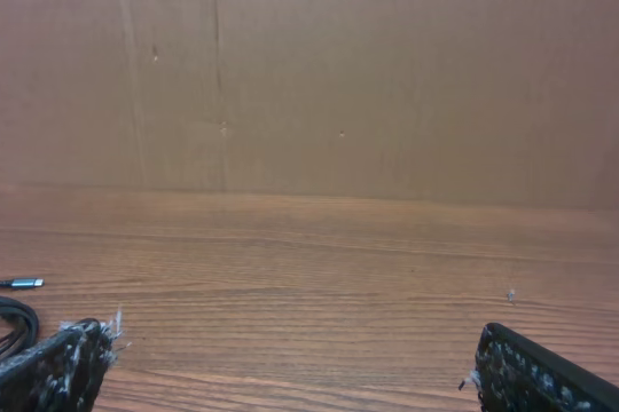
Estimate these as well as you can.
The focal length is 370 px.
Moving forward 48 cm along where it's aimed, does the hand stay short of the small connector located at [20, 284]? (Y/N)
N.
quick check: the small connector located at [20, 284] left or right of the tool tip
left
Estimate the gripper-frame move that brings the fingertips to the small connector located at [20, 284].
30.6 cm to the left, 17.6 cm down and 25.6 cm forward.
